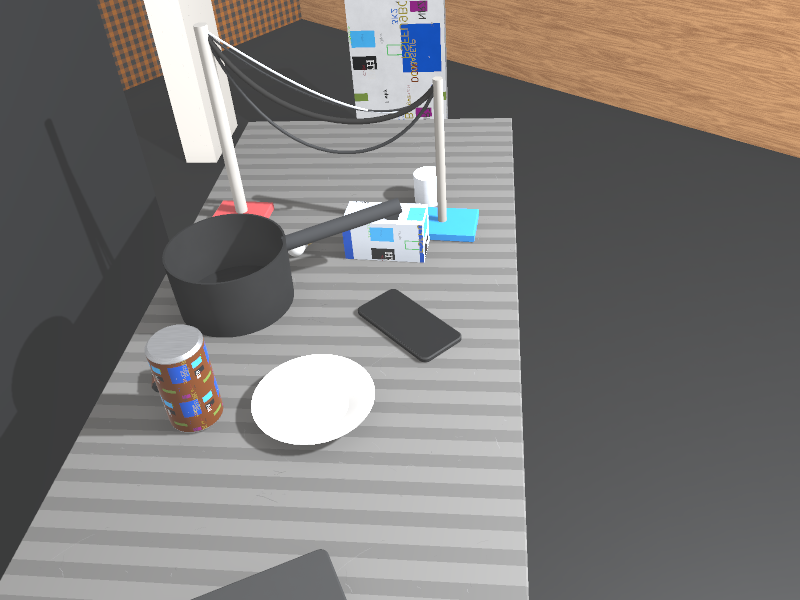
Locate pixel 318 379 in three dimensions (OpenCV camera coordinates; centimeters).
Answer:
(-10.4, 10.1, 98.3)

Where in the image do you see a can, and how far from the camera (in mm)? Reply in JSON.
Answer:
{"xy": [184, 377], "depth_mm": 873}

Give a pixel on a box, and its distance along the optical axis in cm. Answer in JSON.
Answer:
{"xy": [389, 235], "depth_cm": 114.9}

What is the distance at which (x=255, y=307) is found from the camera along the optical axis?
1.045 m

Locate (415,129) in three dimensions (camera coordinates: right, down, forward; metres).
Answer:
(0.030, -0.334, 1.514)

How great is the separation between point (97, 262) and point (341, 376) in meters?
0.737

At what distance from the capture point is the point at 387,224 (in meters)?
1.137

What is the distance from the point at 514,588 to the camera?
0.749m

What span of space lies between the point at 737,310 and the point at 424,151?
128.0 cm

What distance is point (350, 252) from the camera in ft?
3.876

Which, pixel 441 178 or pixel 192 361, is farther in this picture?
pixel 441 178

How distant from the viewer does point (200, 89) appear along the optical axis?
296.5 cm

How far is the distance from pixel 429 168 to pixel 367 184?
12.9 cm

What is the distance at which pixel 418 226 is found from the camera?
1.130 metres

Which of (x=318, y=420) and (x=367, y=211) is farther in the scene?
(x=367, y=211)

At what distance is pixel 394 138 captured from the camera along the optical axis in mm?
1153

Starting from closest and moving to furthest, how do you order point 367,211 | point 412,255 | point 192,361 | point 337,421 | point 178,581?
1. point 178,581
2. point 192,361
3. point 337,421
4. point 367,211
5. point 412,255

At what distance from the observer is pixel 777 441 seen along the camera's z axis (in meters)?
1.877

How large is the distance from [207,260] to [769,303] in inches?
69.63
